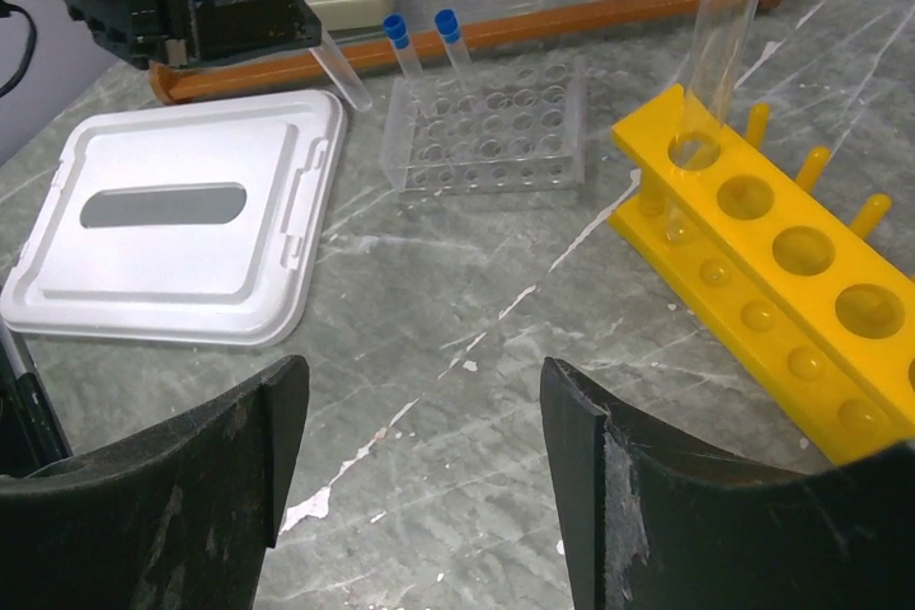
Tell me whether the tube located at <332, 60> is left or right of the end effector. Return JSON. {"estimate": "left"}
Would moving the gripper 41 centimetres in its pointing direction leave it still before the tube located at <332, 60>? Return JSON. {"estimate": false}
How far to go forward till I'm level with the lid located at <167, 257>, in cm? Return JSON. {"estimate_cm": 21.8}
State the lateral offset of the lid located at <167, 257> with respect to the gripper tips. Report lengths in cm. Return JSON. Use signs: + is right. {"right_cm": -21.0}
